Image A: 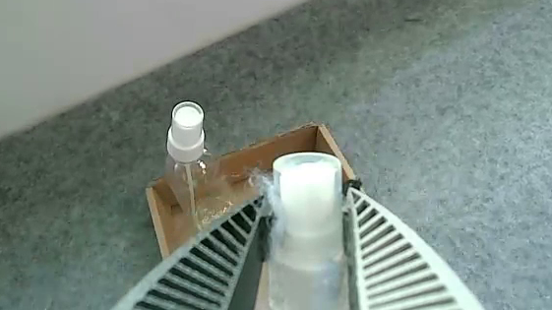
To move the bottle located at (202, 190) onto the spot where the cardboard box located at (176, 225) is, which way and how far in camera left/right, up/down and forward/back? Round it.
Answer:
0.03 m left, 0.03 m down, 0.04 m forward.
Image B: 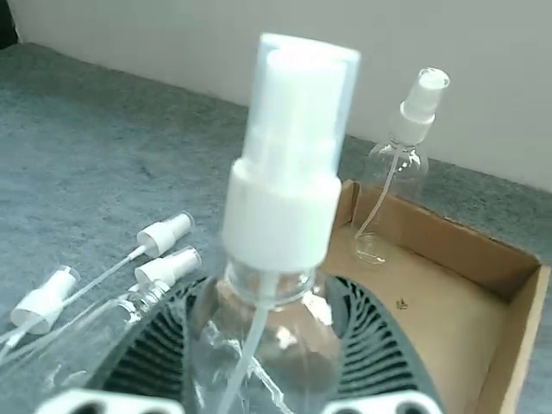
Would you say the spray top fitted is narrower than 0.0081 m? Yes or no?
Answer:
No.
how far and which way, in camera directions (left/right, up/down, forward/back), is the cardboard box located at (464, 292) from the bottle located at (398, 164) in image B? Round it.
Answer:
0.06 m right, 0.09 m down, 0.03 m forward.
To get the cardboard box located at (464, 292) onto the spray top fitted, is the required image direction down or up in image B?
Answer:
Up.
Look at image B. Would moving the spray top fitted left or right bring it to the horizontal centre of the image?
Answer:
Left.
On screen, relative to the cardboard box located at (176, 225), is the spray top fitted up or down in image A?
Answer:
Up.
